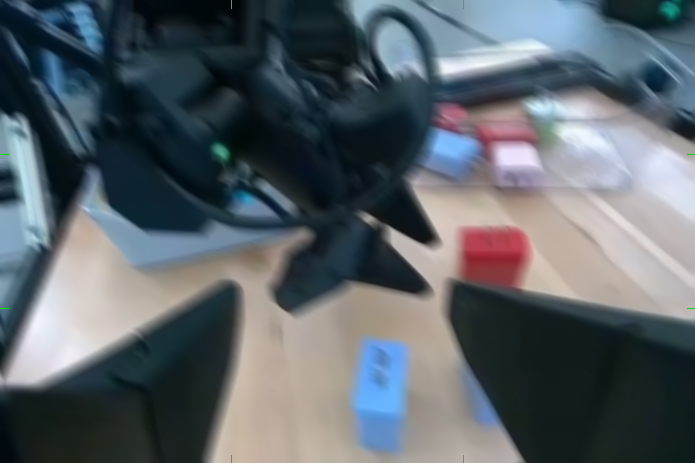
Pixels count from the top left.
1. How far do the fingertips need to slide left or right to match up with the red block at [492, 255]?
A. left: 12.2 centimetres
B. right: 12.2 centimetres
B
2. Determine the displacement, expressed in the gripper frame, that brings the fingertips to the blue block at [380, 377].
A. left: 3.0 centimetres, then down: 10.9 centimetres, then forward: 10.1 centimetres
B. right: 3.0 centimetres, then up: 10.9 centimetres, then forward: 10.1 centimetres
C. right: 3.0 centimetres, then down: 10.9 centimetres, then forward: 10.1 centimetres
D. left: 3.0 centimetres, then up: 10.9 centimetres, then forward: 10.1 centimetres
C
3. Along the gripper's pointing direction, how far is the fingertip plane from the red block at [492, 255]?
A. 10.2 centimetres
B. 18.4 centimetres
B
